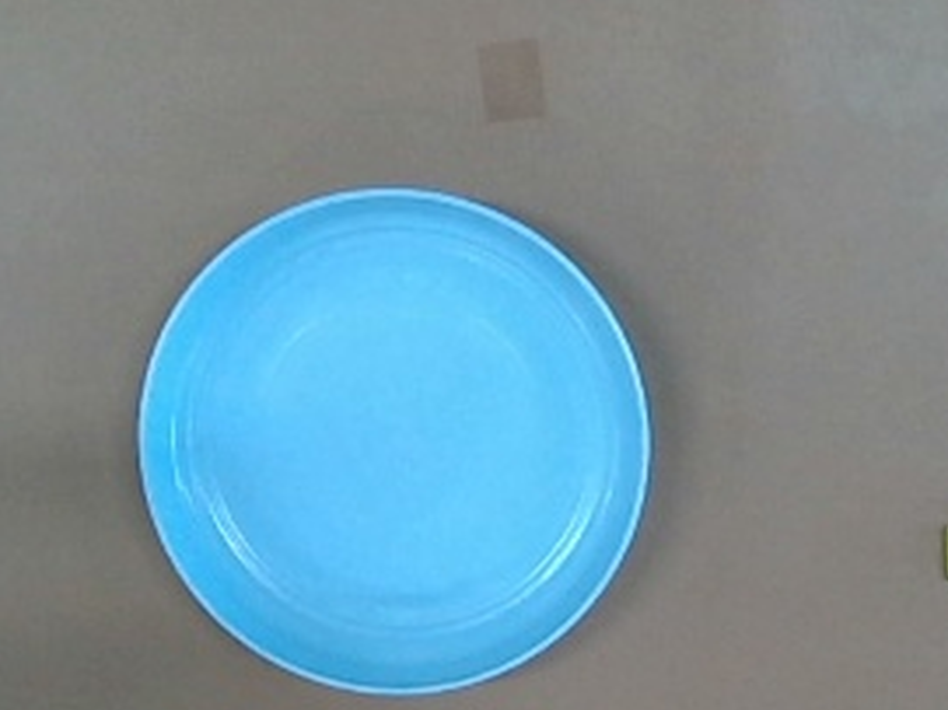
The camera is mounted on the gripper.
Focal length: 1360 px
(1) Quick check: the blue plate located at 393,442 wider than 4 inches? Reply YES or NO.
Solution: YES
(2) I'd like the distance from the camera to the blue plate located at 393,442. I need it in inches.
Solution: about 21.4 inches
